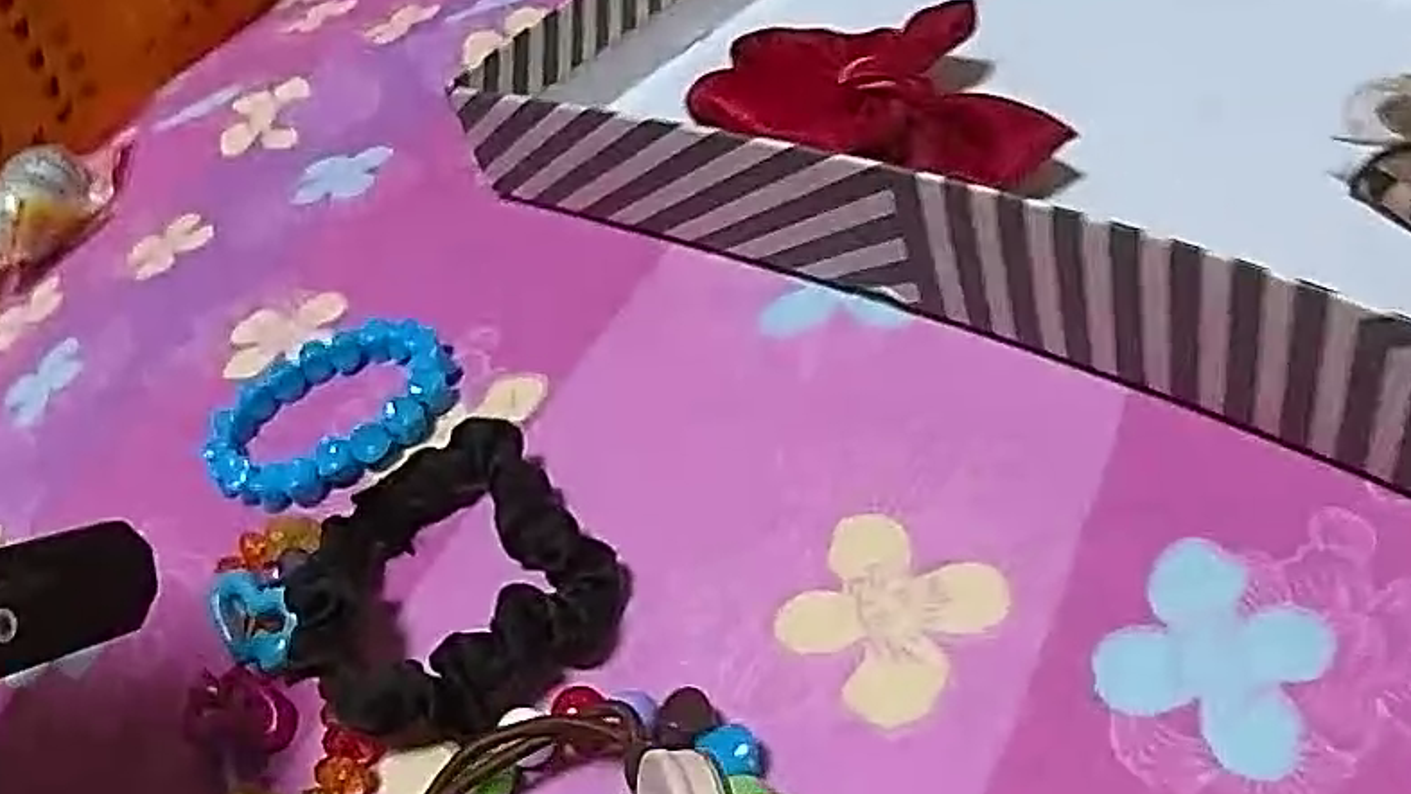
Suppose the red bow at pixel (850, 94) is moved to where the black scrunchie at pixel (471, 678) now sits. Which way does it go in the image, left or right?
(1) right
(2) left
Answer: 2
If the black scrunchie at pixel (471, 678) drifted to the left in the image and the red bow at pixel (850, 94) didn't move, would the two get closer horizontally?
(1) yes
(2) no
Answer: 2
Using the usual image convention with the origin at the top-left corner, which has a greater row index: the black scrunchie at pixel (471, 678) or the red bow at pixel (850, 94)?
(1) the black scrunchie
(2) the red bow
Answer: 1
